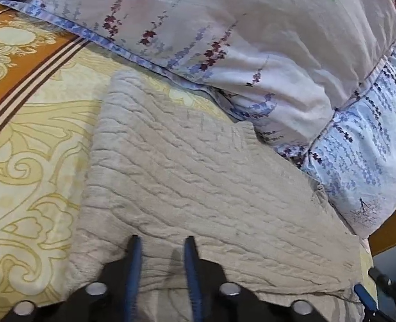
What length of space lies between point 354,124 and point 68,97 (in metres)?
0.407

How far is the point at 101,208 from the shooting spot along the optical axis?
10.9 centimetres

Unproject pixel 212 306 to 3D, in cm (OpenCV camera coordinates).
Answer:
(0.6, 4.8, 6.9)

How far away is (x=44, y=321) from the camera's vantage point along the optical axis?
2.03 inches

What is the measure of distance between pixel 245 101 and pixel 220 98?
32 mm

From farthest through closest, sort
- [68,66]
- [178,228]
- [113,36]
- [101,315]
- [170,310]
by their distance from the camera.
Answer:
[113,36], [68,66], [178,228], [170,310], [101,315]

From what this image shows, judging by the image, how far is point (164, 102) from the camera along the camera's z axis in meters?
0.195

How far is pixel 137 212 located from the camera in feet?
0.411

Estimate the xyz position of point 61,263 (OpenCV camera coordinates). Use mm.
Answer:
(-64, 49, 94)

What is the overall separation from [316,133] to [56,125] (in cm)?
34.1

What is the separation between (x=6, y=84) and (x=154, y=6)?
0.447 feet

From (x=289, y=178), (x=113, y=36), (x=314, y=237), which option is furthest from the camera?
(x=289, y=178)

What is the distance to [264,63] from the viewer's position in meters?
0.246

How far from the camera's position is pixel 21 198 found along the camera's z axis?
9.6cm

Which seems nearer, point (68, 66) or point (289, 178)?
point (68, 66)

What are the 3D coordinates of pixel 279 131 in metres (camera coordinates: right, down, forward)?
(0.110, -0.040, 0.307)

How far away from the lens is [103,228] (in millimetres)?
104

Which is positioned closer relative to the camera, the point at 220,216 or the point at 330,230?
the point at 220,216

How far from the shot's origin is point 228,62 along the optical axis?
0.236 meters

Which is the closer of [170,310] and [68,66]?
[170,310]

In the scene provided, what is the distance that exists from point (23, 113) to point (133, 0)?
133 mm

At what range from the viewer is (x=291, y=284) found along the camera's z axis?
0.187 metres

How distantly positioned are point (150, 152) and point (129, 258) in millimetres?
80
